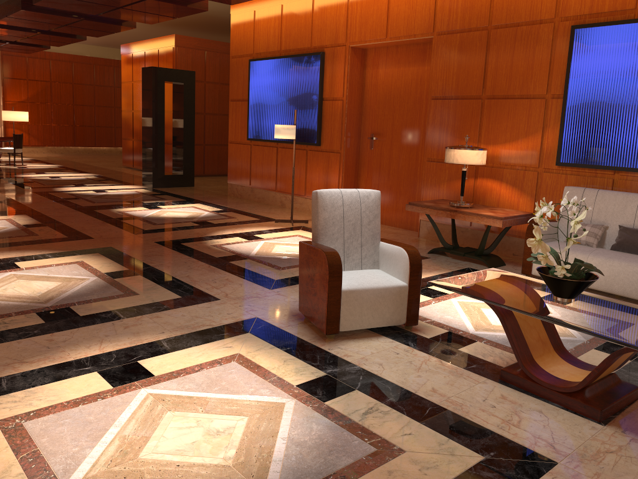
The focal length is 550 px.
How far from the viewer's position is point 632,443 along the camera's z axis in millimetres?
2628

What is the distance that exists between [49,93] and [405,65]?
1721 centimetres

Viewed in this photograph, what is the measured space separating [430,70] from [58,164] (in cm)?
1275

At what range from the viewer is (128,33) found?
711 inches

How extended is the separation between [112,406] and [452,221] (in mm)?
4799

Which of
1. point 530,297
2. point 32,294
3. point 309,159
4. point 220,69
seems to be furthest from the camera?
point 220,69

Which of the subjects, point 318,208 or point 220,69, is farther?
point 220,69

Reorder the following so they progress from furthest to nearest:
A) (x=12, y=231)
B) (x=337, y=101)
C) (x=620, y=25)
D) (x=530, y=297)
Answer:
(x=337, y=101), (x=12, y=231), (x=620, y=25), (x=530, y=297)

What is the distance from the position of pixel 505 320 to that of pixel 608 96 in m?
3.44

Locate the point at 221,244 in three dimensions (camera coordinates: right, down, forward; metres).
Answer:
(-1.15, 0.32, 6.53)

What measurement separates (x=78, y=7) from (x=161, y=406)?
888cm

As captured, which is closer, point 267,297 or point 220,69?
point 267,297

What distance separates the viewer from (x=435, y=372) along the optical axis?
3.32 m

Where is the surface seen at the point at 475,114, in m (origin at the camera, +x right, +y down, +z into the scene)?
(1.90, -1.25, 6.72)

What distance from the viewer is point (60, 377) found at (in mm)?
3033

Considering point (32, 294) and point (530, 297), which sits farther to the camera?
point (32, 294)

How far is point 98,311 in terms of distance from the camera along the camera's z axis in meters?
4.09

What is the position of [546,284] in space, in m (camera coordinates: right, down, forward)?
(1.33, 0.39, 3.22)

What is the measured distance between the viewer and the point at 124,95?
52.2ft

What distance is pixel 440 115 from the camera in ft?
23.2

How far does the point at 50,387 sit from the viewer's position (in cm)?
291

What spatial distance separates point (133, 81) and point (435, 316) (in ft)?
44.3

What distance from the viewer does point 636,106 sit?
17.5 ft
